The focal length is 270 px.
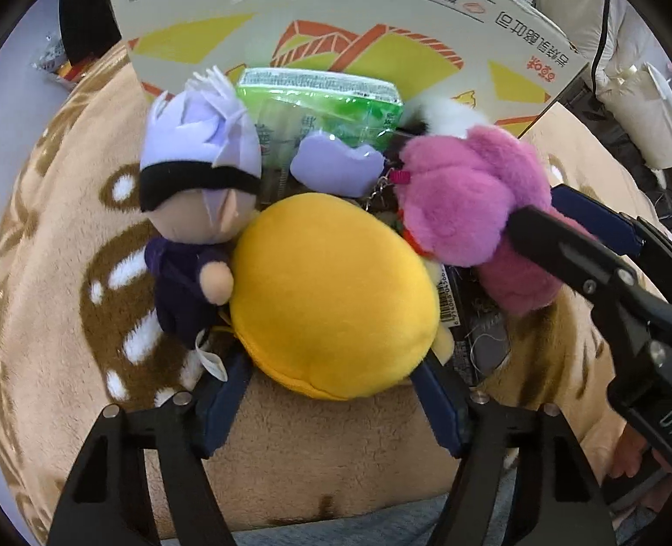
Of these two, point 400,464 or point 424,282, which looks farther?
point 400,464

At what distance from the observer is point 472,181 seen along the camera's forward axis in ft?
0.260

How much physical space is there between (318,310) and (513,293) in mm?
87

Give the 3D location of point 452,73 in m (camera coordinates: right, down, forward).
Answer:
(0.062, -0.105, 0.102)

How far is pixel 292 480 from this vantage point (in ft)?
0.355

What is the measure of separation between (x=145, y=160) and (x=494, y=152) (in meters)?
0.123

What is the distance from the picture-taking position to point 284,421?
0.377ft

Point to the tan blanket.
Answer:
[53, 274]

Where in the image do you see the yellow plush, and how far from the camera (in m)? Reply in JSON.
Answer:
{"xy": [335, 295], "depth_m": 0.088}

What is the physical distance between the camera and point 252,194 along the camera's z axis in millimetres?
87

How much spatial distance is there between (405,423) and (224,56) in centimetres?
20.8

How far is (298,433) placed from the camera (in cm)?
11.5

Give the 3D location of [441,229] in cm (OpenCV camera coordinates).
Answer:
(3.7, -1.5, 8.8)

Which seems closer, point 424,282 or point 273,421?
point 424,282

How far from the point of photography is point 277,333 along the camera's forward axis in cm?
9.3

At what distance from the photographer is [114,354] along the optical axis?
102 mm

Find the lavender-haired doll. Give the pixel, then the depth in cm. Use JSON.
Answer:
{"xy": [196, 200], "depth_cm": 7.3}

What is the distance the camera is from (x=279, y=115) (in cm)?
9.7

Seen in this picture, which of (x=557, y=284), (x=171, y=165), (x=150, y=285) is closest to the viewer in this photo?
(x=171, y=165)

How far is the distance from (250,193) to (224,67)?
80 millimetres
